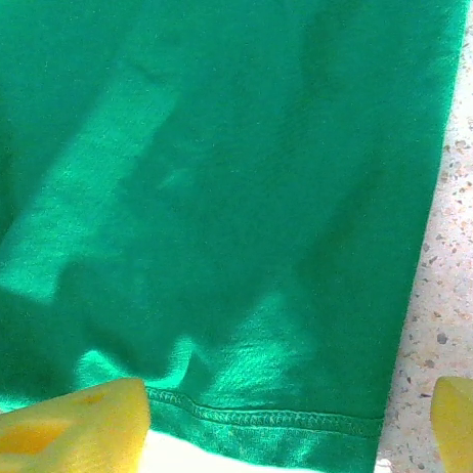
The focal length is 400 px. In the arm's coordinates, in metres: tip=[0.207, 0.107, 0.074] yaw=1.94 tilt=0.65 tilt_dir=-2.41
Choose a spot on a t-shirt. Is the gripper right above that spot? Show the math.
T-shirt: at (196, 179)
Going straight down, the gripper lands at: (331, 362)
Gap right in the picture ≈ -0.055 m
Gap up in the picture ≈ 0.076 m
Picture right, in the arm's axes = (cos(yaw), sin(yaw)) = (cos(1.94), sin(1.94)) = (-0.361, 0.933)
Picture up, in the arm's axes = (-sin(yaw), cos(yaw)) = (-0.933, -0.361)
Move = gap right * picture right + gap up * picture up = -0.055 * (-0.361, 0.933) + 0.076 * (-0.933, -0.361) = (-0.051, -0.079) m
Target = tip + move = (0.207, 0.107) + (-0.051, -0.079) = (0.156, 0.028) m
Length of the move = sqrt((-0.051)^2 + (-0.079)^2) = 0.094 m
Lined up (within 0.02 m)? 0.094 >= 0.02, so no
